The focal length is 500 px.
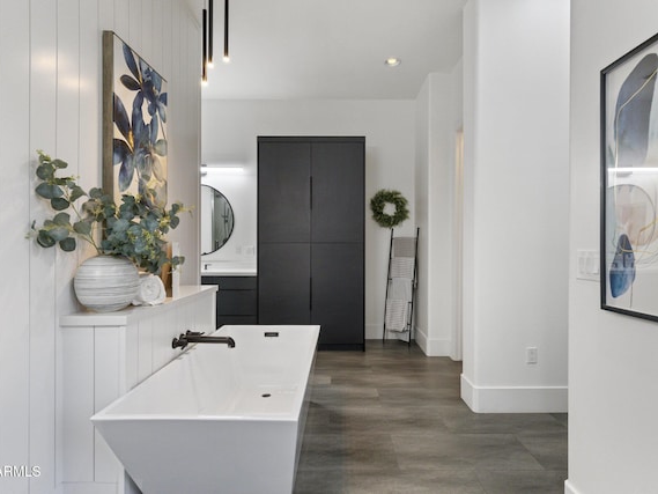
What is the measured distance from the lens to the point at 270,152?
5.27 m

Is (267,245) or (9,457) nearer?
(9,457)

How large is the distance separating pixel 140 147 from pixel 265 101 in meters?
3.64

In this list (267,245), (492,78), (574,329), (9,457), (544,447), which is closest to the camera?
(9,457)

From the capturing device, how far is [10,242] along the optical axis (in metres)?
1.54

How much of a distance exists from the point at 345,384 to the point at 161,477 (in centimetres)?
244

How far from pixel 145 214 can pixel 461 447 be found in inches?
81.1

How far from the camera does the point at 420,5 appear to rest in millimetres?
3571

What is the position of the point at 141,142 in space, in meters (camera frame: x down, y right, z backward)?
(-0.52, -0.93, -2.48)

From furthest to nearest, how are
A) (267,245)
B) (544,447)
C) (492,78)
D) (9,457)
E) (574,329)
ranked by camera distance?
(267,245) > (492,78) > (544,447) > (574,329) > (9,457)

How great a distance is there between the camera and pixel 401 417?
128 inches

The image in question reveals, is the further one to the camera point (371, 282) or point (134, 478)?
point (371, 282)

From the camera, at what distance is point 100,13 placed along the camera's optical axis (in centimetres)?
211

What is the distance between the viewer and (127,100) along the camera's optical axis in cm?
232

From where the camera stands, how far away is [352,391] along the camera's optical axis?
151 inches

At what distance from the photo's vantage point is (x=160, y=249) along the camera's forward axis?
2.11m

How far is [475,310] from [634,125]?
192 cm

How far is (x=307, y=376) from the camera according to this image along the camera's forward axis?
7.66ft

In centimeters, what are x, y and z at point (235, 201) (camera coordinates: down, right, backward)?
(-54, -112, -597)

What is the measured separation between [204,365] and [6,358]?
4.02 feet

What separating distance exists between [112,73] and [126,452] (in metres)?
1.53

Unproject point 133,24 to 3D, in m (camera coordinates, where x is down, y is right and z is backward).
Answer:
(-1.10, -0.97, -2.48)

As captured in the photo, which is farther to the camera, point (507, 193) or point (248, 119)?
point (248, 119)
